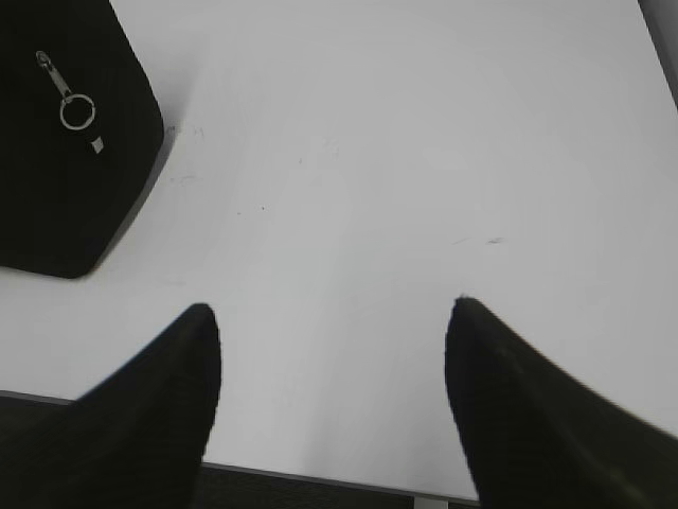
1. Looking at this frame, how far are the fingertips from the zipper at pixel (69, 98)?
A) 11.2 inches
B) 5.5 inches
A
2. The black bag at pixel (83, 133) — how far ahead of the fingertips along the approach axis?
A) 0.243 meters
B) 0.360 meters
A
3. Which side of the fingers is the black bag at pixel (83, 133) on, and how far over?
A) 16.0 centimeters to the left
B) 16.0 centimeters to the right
A
